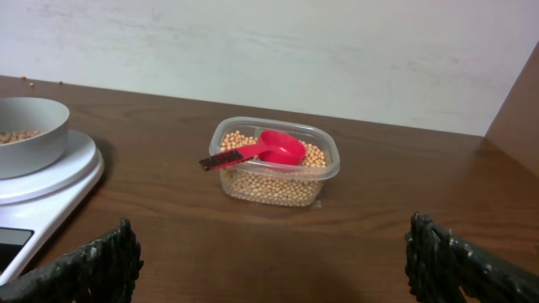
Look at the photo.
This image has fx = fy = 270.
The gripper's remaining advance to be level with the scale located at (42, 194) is 0.16 metres.
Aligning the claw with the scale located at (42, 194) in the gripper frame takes 0.23 metres to the left and 0.09 metres down.
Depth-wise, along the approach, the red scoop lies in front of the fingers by 0.25 metres.
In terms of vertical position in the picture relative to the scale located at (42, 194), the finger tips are further down.
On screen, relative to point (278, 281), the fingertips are higher.
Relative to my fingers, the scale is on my left.
